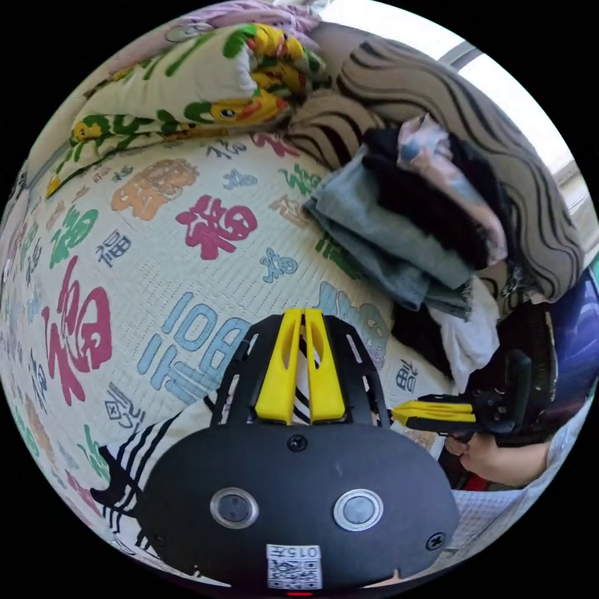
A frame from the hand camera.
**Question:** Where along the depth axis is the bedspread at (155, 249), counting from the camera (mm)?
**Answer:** It's roughly 199 mm from the lens.

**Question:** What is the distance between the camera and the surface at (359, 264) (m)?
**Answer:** Roughly 0.300 m from the viewpoint.

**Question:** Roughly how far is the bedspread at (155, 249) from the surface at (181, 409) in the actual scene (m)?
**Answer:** Looks like 0.226 m.

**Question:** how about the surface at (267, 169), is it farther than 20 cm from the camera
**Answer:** yes

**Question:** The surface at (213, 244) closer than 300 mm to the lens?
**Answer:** yes

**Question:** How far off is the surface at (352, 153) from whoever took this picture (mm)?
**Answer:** 343 mm.

